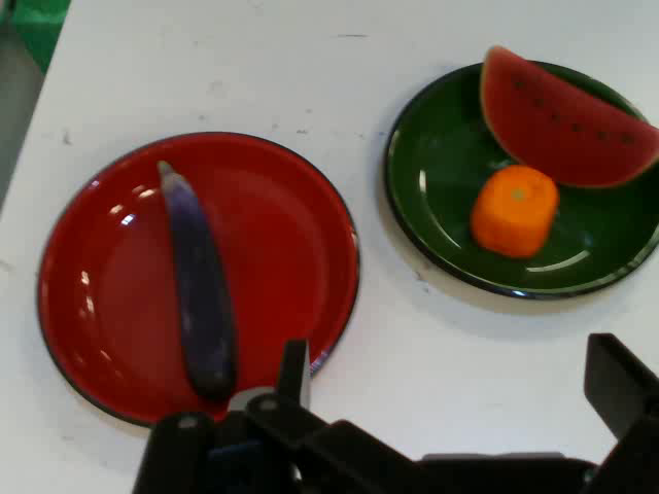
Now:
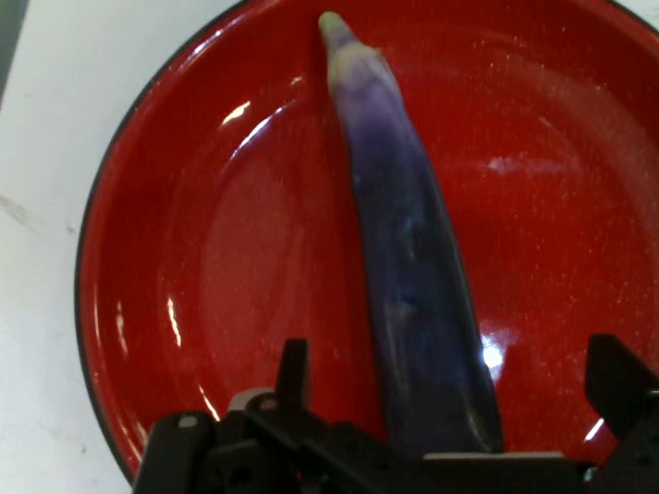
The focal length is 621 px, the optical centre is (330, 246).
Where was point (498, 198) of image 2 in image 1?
[250, 241]
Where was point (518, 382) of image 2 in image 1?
[256, 323]
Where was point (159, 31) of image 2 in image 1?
[84, 179]
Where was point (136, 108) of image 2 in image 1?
[69, 211]
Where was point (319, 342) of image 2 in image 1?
[161, 316]
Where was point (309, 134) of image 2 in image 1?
[158, 220]
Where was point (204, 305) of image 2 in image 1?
[103, 304]
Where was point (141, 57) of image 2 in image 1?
[75, 192]
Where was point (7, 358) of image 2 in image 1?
[1, 341]
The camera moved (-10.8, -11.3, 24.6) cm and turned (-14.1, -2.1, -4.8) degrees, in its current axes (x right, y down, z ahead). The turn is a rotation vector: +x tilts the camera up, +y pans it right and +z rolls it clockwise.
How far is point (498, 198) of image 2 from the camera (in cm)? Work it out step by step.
Match in image 1: (250, 241)
Lens distortion: small
With the camera's turn undone = (250, 241) rotated by (14.1, 2.1, 4.8) degrees = (278, 79)
Parallax in x = 278 − 498 = -220 px
Pixels from centre = 278 − 330 = -52 px
Depth = (focal length × move right − pixels from centre × move ahead) ÷ parallax = (621 × (-10.8) − (-52) × 24.6) ÷ (-220) = (-6706.8 − (-1279.2)) ÷ (-220) = -5427.6 ÷ (-220) = 24.7 cm
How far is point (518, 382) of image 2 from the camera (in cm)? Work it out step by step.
Match in image 1: (256, 323)
Lens distortion: small
With the camera's turn undone = (256, 323) rotated by (14.1, 2.1, 4.8) degrees = (279, 164)
Parallax in x = 279 − 518 = -239 px
Pixels from centre = 279 − 330 = -51 px
Depth = (focal length × move right − pixels from centre × move ahead) ÷ parallax = (621 × (-10.8) − (-51) × 24.6) ÷ (-239) = (-6706.8 − (-1254.6)) ÷ (-239) = -5452.2 ÷ (-239) = 22.8 cm
